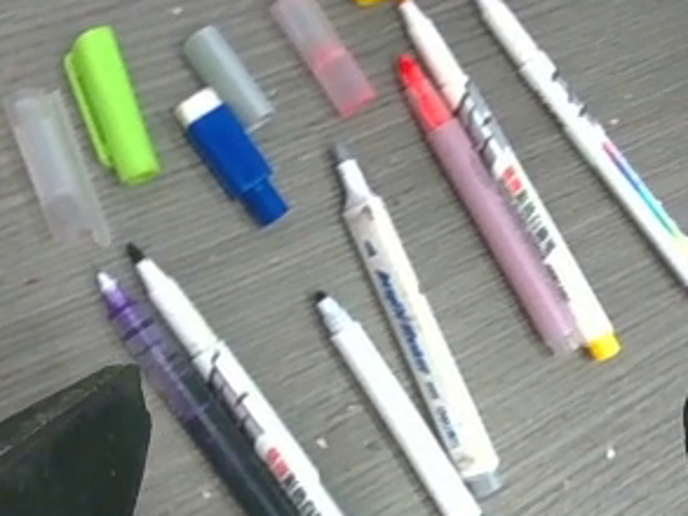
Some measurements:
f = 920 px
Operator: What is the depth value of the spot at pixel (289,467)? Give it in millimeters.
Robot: ~247 millimeters.
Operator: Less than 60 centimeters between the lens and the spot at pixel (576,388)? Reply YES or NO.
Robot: YES.
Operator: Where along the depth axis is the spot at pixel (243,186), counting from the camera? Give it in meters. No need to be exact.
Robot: ~0.26 meters.
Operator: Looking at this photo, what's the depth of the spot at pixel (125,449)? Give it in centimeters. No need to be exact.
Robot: ~14 centimeters.
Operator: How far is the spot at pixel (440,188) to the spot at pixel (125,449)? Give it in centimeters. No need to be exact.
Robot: ~17 centimeters.
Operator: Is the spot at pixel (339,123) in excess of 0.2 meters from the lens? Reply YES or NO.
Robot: YES.
